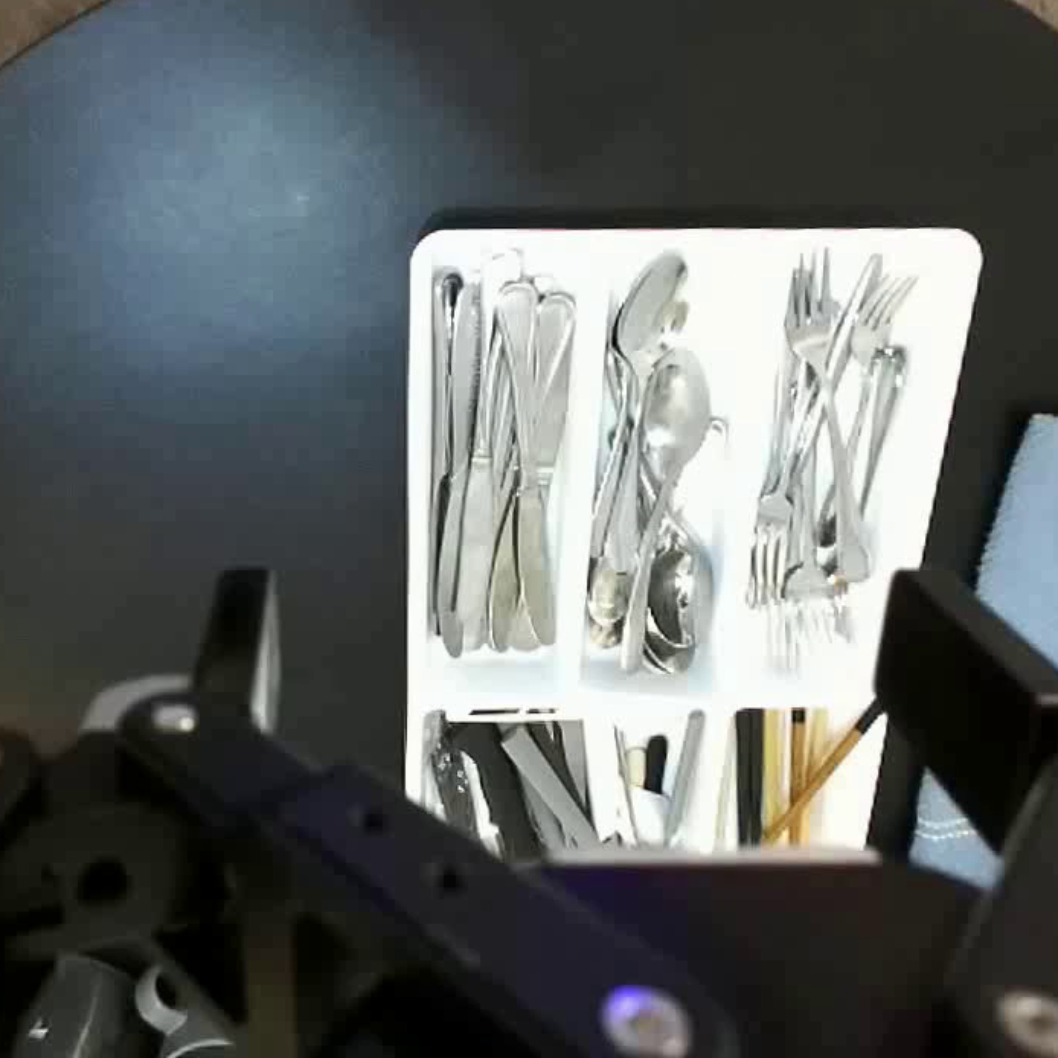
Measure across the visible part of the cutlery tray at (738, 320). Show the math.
True size ≈ 29.2 cm
Edge pixels: (408, 537), (923, 541)
Size in the image = √((923 − 408)² + (541 − 537)²) = 515 px
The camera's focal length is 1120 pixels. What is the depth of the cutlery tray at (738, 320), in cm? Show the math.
Distance from the camera = focal length × true size ÷ size in the image = 1120 × 29.2 ÷ 515 = 63.5 cm
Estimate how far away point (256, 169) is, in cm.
59.1
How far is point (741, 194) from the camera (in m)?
0.597
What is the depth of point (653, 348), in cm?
61.0
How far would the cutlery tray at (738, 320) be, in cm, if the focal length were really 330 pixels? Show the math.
Distance from the camera = focal length × true size ÷ size in the image = 330 × 29.2 ÷ 515 = 18.7 cm
